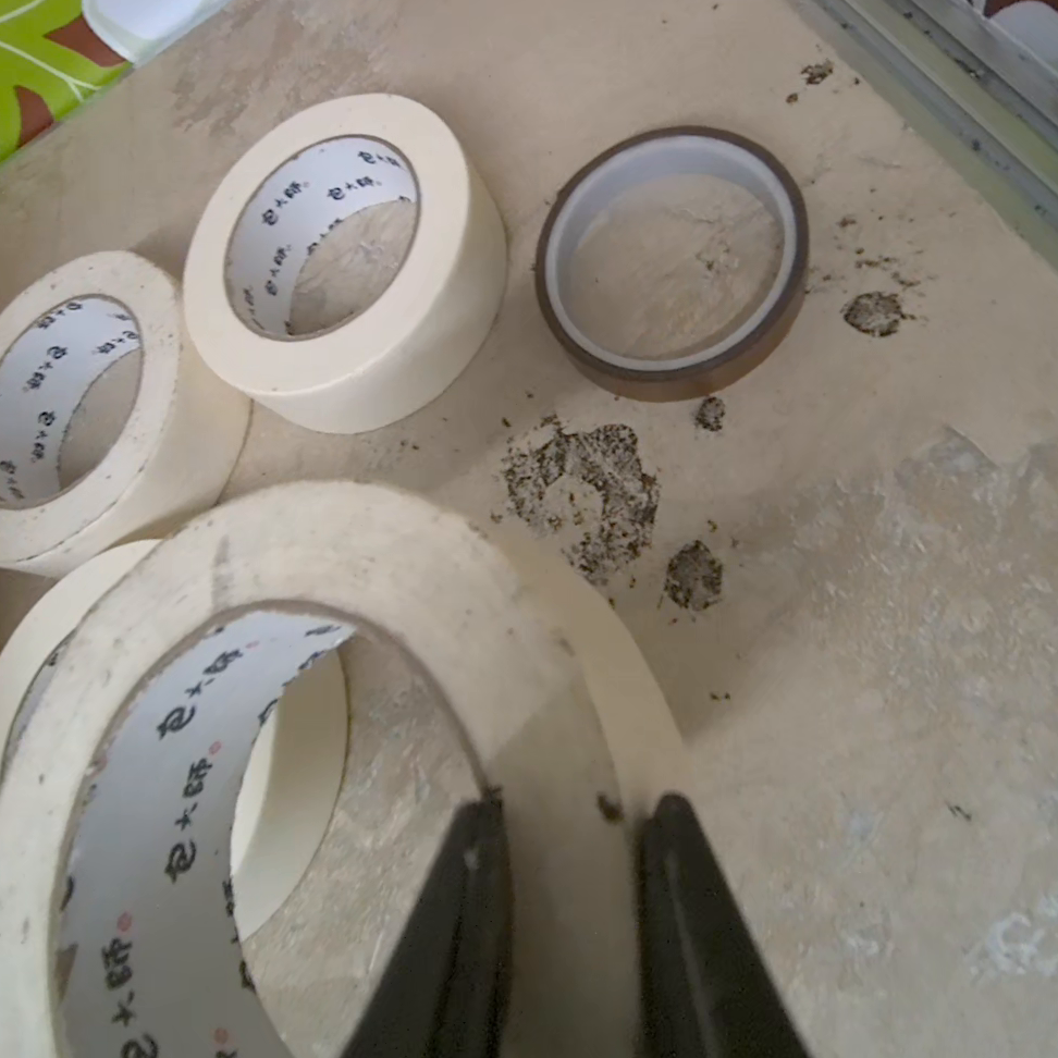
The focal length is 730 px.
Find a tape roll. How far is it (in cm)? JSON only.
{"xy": [367, 150], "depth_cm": 28.1}
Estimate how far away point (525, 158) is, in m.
0.295
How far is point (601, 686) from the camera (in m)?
0.097
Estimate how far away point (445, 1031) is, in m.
0.060
